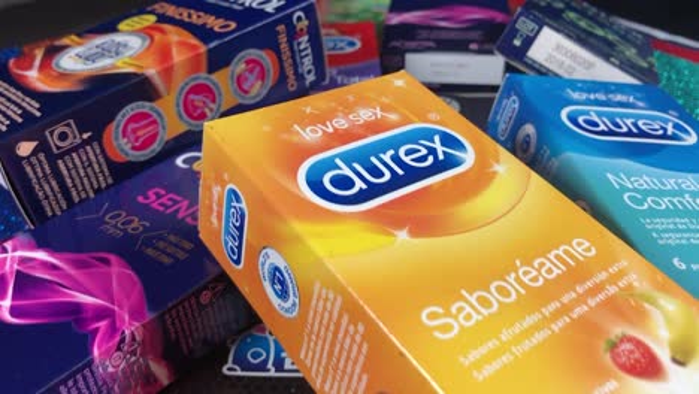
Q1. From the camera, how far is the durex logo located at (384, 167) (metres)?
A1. It's roughly 0.265 m from the lens.

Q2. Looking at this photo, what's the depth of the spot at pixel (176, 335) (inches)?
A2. Approximately 11.6 in.

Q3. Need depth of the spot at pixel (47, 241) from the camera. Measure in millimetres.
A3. The camera is 304 mm from the spot at pixel (47, 241).

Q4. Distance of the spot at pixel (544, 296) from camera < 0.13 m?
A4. No

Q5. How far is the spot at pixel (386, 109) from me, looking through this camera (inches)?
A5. That's 11.4 in.

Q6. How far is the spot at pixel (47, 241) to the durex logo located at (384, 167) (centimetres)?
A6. roughly 10.6 cm

